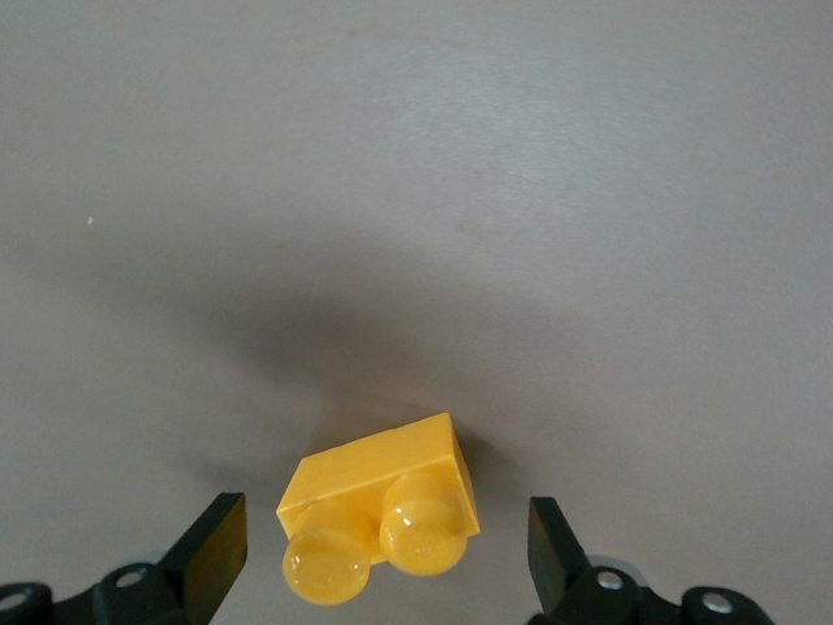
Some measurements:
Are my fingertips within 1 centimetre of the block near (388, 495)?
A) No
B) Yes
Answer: A) No
